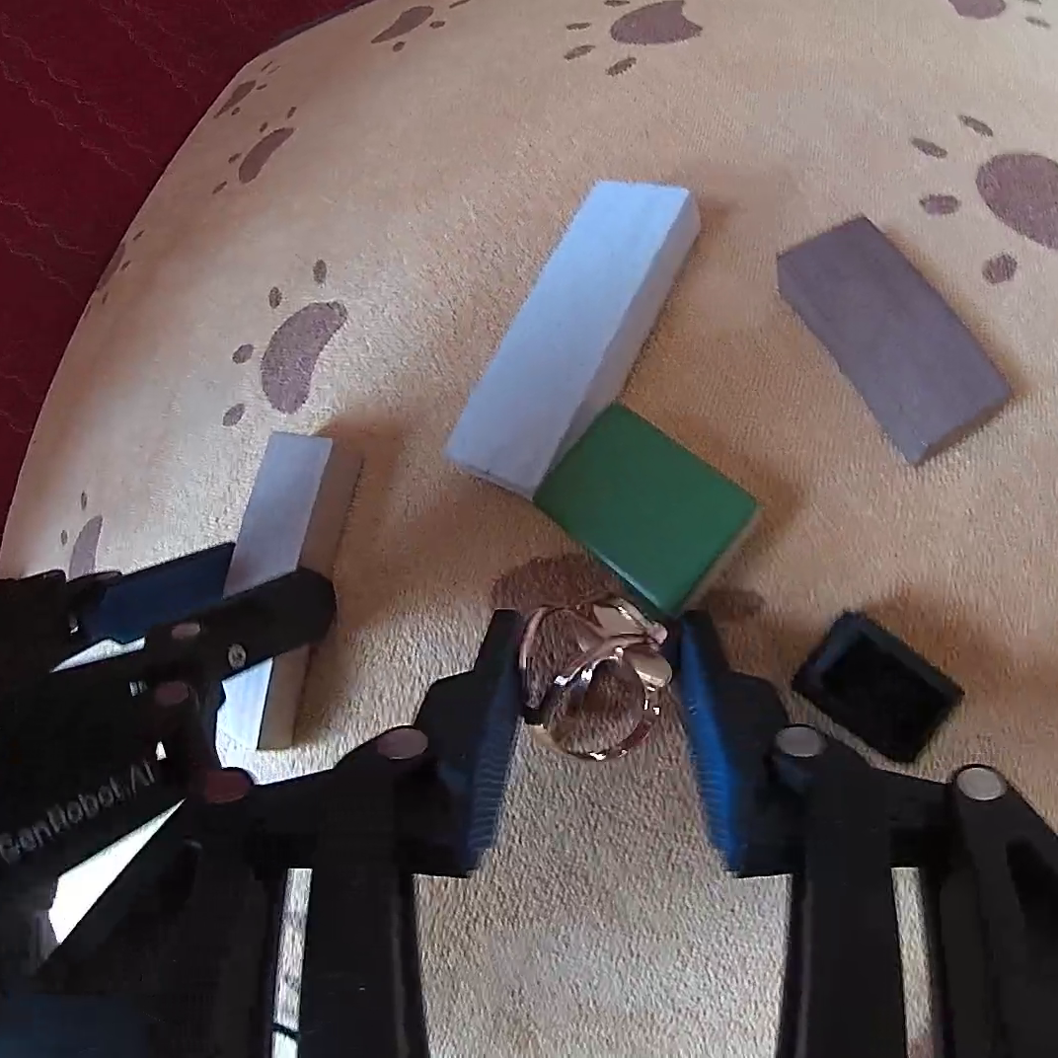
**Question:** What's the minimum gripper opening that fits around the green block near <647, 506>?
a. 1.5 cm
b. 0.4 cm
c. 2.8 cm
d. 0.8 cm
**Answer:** c

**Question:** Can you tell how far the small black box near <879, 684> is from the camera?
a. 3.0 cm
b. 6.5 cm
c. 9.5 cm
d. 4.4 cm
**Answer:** c

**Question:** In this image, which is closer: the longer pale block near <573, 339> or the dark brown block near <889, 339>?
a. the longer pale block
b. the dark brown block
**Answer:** b

